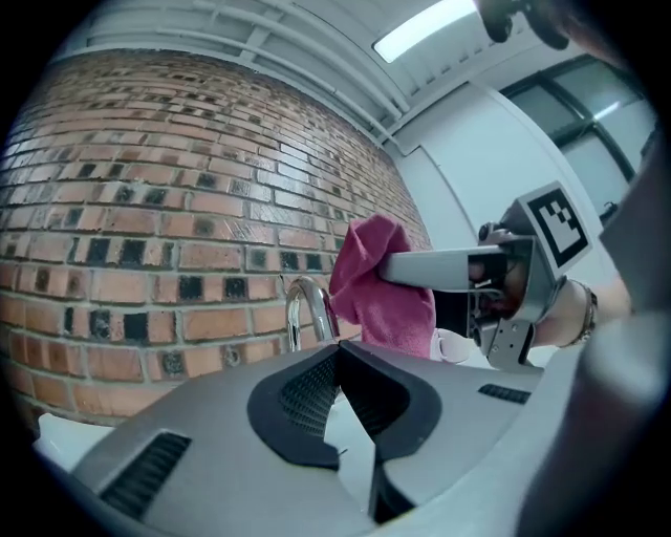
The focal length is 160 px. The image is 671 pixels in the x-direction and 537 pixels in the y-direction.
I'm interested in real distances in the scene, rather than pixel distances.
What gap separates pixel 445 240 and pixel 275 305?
142.9 cm

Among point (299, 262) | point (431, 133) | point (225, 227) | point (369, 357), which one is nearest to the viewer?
point (369, 357)

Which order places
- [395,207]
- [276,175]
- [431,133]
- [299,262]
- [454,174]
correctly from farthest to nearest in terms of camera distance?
[431,133], [454,174], [395,207], [276,175], [299,262]

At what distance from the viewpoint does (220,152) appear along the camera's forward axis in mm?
307

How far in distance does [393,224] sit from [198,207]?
36.1cm

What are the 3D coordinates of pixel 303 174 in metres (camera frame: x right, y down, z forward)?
(-0.112, -0.309, 0.487)

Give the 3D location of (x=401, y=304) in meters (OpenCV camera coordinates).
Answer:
(0.055, 0.033, 0.127)

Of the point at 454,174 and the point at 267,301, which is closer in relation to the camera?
the point at 267,301

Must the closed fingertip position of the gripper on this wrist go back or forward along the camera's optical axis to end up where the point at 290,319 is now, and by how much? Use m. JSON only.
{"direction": "forward", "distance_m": 0.123}

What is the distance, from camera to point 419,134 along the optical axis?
1309 millimetres

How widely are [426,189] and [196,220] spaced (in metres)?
1.694

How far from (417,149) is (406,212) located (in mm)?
942

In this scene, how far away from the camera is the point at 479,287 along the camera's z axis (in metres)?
0.092

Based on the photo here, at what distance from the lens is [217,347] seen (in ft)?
0.691

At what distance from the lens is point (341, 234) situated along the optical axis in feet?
1.673

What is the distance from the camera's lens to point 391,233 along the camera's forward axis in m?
0.123

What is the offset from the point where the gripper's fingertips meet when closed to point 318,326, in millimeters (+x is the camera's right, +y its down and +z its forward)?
(-25, 2, 26)

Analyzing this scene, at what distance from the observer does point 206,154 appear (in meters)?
0.278

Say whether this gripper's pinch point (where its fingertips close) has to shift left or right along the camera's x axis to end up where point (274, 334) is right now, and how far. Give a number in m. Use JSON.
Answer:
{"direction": "left", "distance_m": 0.130}

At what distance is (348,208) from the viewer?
593 millimetres

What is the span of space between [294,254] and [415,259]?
305 millimetres

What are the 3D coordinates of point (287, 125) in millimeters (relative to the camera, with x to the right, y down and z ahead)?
(-209, -602, 529)

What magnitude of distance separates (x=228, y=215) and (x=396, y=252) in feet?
1.108

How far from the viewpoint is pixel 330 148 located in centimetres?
68.3

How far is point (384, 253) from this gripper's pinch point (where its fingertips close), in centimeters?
7.5

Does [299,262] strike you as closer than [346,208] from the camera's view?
Yes

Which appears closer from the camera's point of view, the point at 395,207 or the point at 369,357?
the point at 369,357
